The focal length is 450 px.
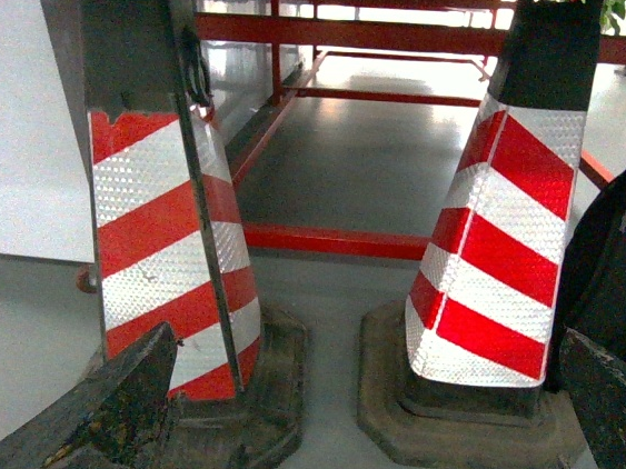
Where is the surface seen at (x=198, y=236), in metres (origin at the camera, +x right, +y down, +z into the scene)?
(-0.136, 0.002, 0.531)

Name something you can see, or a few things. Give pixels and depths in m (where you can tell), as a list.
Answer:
- grey floor (25, 319)
- red-and-white striped traffic cone (164, 242): 0.533 m

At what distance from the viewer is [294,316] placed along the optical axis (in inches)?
34.34

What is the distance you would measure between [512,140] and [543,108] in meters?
0.049

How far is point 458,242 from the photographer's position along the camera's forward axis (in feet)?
1.942

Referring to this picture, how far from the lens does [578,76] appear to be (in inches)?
19.53

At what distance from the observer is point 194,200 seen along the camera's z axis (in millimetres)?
512

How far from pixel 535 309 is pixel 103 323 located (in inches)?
22.84

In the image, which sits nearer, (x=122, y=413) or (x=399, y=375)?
(x=122, y=413)

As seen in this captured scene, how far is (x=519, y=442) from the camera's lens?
2.183 feet

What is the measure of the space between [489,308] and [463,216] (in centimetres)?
14.2

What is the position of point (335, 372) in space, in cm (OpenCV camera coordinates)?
(4.0, 25.8, 82.0)

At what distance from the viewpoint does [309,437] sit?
70.9 cm

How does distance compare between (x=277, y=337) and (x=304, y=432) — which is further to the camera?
(x=277, y=337)

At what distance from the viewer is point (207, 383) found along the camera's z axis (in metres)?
0.629

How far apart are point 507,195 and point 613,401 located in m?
0.514

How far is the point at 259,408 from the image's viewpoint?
0.680m

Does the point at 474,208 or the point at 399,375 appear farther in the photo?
the point at 399,375
